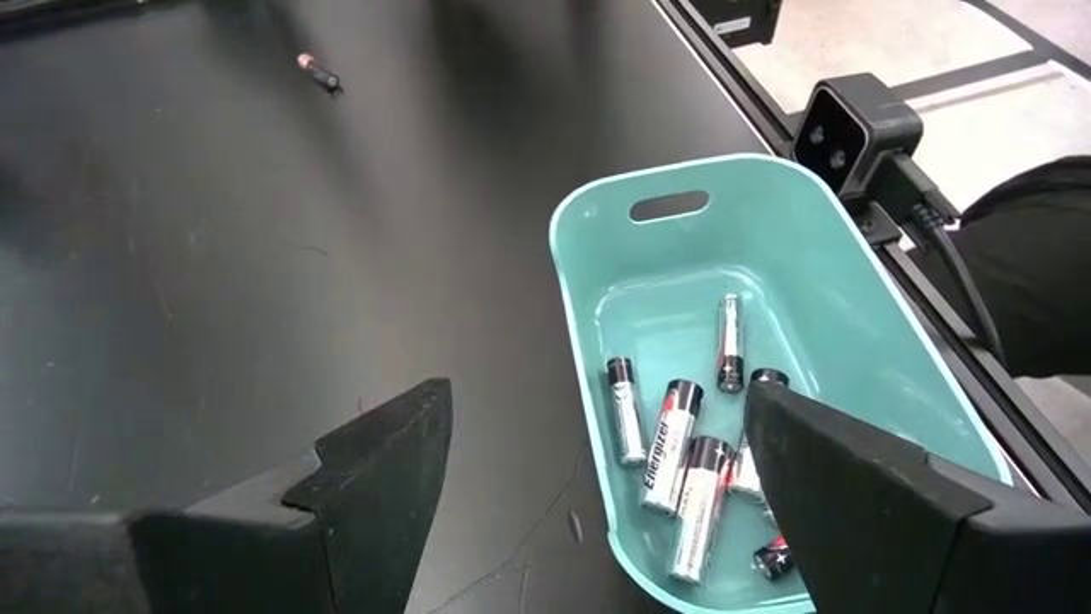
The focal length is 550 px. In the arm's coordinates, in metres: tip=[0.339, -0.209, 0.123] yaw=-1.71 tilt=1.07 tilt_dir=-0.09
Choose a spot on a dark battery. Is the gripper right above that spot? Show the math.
Dark battery: at (774, 561)
Where the gripper would land: (610, 577)
Offset right in the picture ≈ 0.054 m
Offset up in the picture ≈ 0.001 m
Picture right, in the arm's axes = (cos(yaw), sin(yaw)) = (cos(-1.71), sin(-1.71)) = (-0.139, -0.990)
Picture up, in the arm's axes = (-sin(yaw), cos(yaw)) = (0.990, -0.139)
Move = offset right · picture right + offset up · picture up = 0.054 · (-0.139, -0.990) + 0.001 · (0.990, -0.139) = (-0.007, -0.054) m
Target = tip + move = (0.339, -0.209) + (-0.007, -0.054) = (0.332, -0.263) m
Length of the move = √((-0.007)² + (-0.054)²) = 0.054 m
Lined up (within 0.02 m)? 0.054 ≥ 0.02, so no
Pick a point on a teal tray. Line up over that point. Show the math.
Teal tray: at (771, 246)
Where the gripper would land: (610, 577)
Offset right in the picture ≈ 0.077 m
Offset up in the picture ≈ 0.117 m
Picture right, in the arm's axes = (cos(yaw), sin(yaw)) = (cos(-1.71), sin(-1.71)) = (-0.139, -0.990)
Picture up, in the arm's axes = (-sin(yaw), cos(yaw)) = (0.990, -0.139)
Move = offset right · picture right + offset up · picture up = 0.077 · (-0.139, -0.990) + 0.117 · (0.990, -0.139) = (0.105, -0.092) m
Target = tip + move = (0.339, -0.209) + (0.105, -0.092) = (0.444, -0.301) m
Length of the move = √(0.105² + (-0.092)²) = 0.140 m
Lined up already (within 0.02 m)? 0.140 ≥ 0.02, so no
